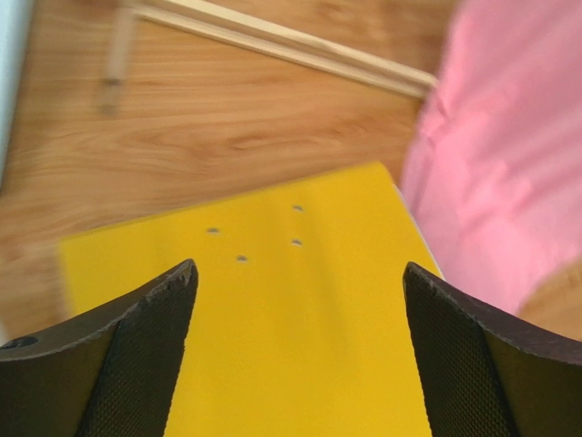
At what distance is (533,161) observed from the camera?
0.52 m

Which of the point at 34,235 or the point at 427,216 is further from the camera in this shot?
the point at 427,216

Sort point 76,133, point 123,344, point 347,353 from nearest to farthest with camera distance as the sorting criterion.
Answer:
point 123,344, point 347,353, point 76,133

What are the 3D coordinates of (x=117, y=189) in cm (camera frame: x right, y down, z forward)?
(-17.8, -3.0, 41.0)

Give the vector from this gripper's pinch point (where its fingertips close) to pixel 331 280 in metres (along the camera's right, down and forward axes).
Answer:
(0.034, 0.036, 0.209)

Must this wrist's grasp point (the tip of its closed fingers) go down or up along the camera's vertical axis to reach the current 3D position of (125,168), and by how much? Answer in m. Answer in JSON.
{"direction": "up", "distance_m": 0.073}

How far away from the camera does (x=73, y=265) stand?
0.30 metres

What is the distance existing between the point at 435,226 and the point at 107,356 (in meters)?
0.49

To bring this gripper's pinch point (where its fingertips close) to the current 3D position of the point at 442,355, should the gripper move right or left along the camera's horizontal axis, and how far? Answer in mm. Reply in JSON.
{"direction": "right", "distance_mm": 39}

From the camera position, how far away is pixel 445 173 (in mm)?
548

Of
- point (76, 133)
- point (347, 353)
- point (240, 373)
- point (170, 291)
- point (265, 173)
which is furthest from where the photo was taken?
point (265, 173)

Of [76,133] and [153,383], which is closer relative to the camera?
[153,383]

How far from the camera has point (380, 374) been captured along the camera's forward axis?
0.33 m

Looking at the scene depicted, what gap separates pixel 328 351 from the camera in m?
0.33

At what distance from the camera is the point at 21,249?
1.200 ft

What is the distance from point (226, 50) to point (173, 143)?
149 millimetres

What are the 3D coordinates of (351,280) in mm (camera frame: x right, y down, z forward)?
(56, 58, 363)

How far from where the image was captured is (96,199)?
0.40m

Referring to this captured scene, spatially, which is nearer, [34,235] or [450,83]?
[34,235]

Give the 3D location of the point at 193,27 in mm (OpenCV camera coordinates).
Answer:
(-122, -239, 495)

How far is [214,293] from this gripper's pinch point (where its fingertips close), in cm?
19.1

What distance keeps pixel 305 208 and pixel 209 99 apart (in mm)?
197

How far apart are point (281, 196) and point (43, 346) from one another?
31.3cm

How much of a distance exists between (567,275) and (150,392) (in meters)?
0.69

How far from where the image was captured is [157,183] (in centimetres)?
42.6

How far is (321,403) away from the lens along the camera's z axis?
0.31m

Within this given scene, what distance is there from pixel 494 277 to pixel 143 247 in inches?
18.03
